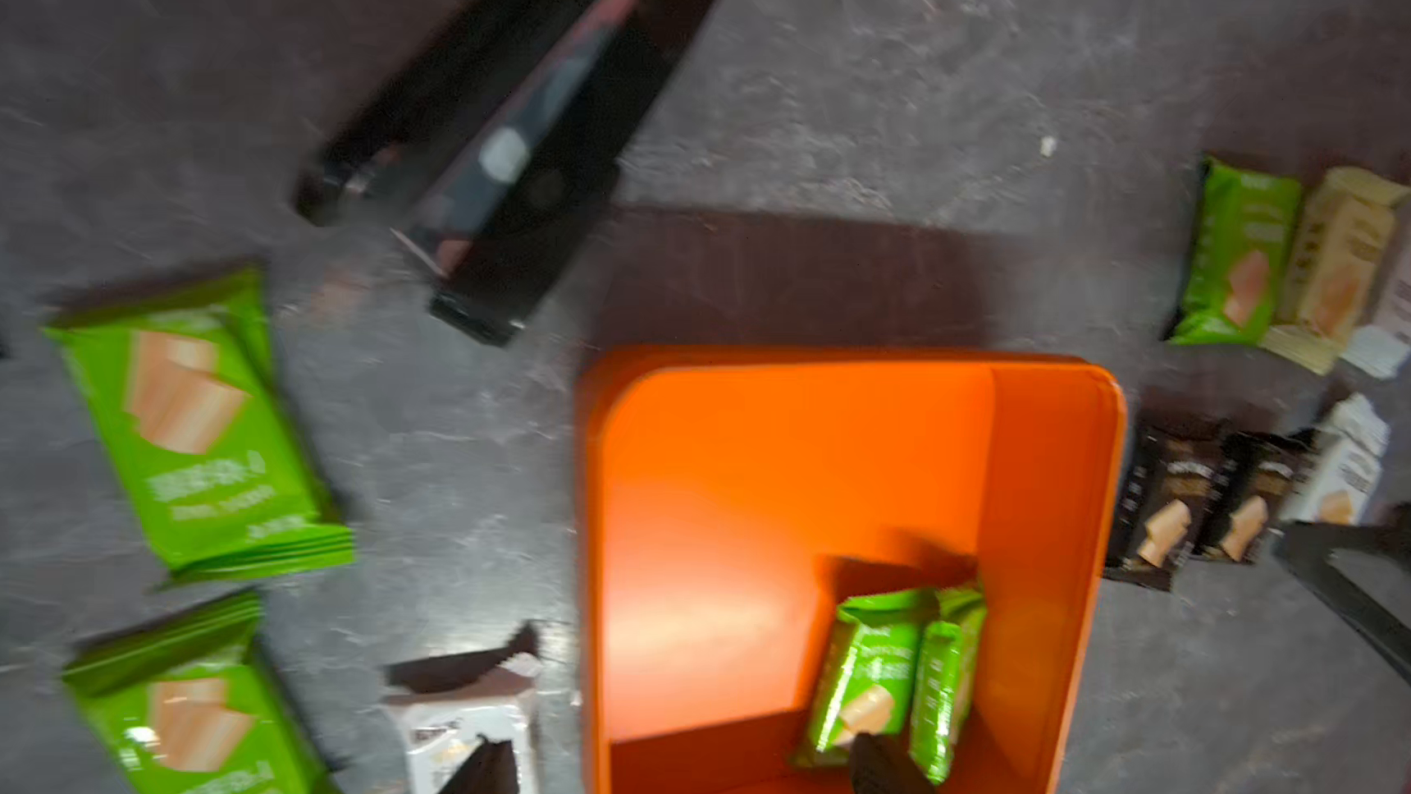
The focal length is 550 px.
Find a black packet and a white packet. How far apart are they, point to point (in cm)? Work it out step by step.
Black packet: at (1170, 492), depth ≈ 27.0 cm
White packet: at (486, 711), depth ≈ 19.7 cm
Gap in the image plane ≈ 31.4 cm
Depth gap = 27.0 - 19.7 = 7.3 cm
Distance = √(gap in the image plane² + depth gap²) = √(31.4² + 7.3²) = 32.2 cm
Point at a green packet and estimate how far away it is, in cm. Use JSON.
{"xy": [169, 362], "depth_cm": 15.1}
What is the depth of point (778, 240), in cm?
20.6
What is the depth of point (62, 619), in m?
0.170
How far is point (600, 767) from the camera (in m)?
0.164
